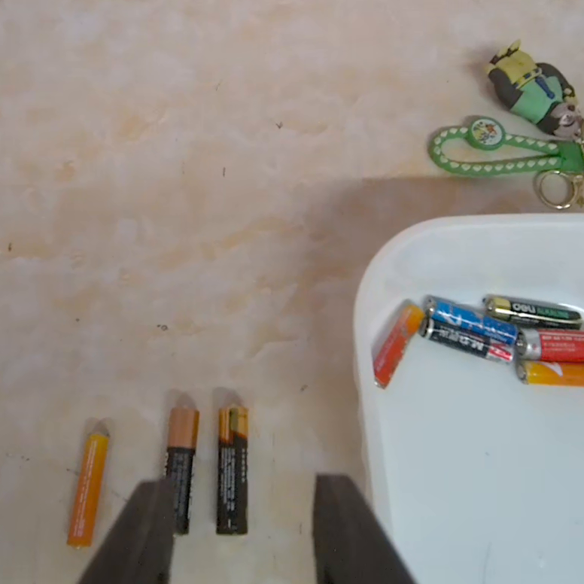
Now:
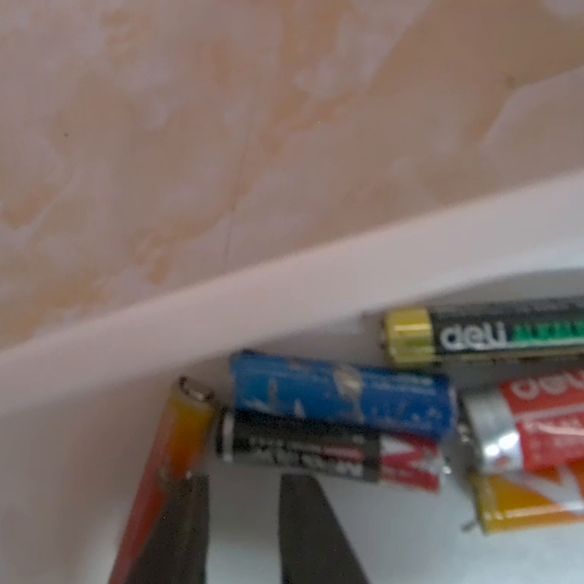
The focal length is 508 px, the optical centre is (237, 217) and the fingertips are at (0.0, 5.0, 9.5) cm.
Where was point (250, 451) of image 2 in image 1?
[437, 335]
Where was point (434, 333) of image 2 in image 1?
[510, 305]
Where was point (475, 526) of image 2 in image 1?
[523, 379]
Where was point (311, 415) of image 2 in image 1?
[463, 323]
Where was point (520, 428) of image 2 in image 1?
[541, 342]
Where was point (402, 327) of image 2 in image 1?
[498, 301]
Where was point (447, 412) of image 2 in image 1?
[514, 332]
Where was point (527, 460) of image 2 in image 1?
[543, 355]
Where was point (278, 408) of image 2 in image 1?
[451, 317]
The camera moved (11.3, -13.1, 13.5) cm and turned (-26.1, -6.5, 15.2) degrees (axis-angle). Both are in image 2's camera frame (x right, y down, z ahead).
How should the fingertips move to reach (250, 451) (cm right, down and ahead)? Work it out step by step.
Match in image 1: (437, 335)
Lens distortion: small
Without the rotation = (437, 335) rotated by (26.1, 6.5, -15.2) degrees = (507, 32)
Parallax in y = 32 − 451 = -419 px
Pixels from centre = 32 − 217 = -185 px
Depth = (focal length × move down − pixels from centre × move ahead) ÷ parallax = (508 × (-13.1) − (-185) × 13.5) ÷ (-419) = (-6654.8 − (-2497.5)) ÷ (-419) = -4157.3 ÷ (-419) = 9.9 cm
Right of the camera ≈ 0.2 cm
Down from the camera ≈ 4.3 cm
From the fingertips = (right, down, depth) − fingertips = (0.2, 4.3, 9.9) − (0.0, 5.0, 9.5) = (0.2, -0.7, 0.4) cm
Between the fingers? maybe
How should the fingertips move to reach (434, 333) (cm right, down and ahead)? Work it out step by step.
Match in image 1: (510, 305)
Lens distortion: small
Without the rotation = (510, 305) rotated by (26.1, 6.5, -15.2) degrees = (593, -27)
Parallax in y = -27 − 333 = -360 px
Pixels from centre = -27 − 217 = -244 px
Depth = (focal length × move down − pixels from centre × move ahead) ÷ parallax = (508 × (-13.1) − (-244) × 13.5) ÷ (-360) = (-6654.8 − (-3294)) ÷ (-360) = -3360.8 ÷ (-360) = 9.3 cm
Right of the camera = (x − centre x) × depth ÷ focal length = (434 − 237) × 9.3 ÷ 508 = 3.6 cm
Down from the camera = (y − centre y) × depth ÷ focal length = (333 − 217) × 9.3 ÷ 508 = 2.1 cm
From the fingertips = (right, down, depth) − fingertips = (3.6, 2.1, 9.3) − (0.0, 5.0, 9.5) = (3.6, -2.9, -0.2) cm
Between the fingers? no
